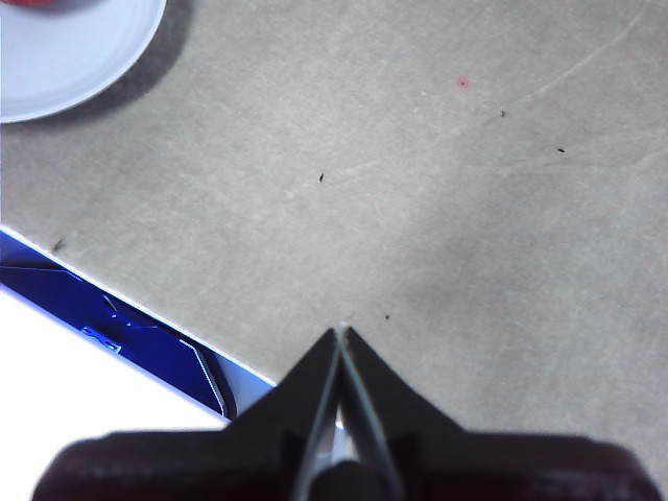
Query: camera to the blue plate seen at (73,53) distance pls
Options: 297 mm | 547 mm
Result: 297 mm
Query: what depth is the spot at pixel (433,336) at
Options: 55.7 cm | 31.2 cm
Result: 31.2 cm
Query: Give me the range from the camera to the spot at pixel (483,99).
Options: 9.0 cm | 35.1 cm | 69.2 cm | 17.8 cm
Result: 35.1 cm
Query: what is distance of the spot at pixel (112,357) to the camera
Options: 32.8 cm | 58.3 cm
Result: 32.8 cm
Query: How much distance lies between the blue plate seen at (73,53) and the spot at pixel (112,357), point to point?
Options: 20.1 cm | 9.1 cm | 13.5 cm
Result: 20.1 cm
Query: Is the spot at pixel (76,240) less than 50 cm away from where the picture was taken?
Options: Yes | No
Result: Yes
